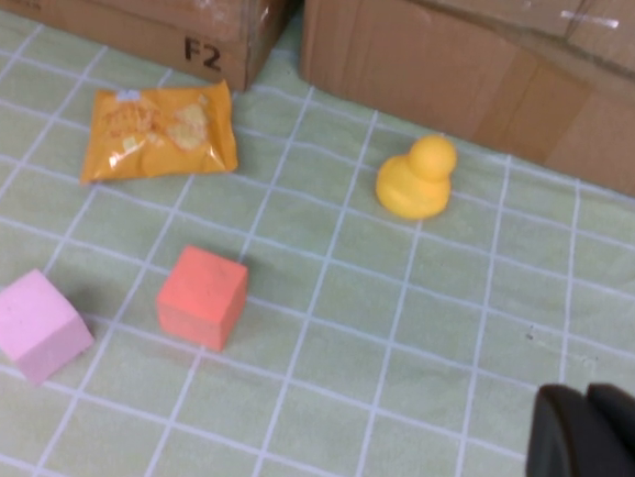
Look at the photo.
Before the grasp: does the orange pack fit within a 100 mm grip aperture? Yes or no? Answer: yes
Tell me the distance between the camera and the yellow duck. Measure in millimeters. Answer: 403 mm
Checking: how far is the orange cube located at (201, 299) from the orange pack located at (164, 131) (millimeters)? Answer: 122 mm
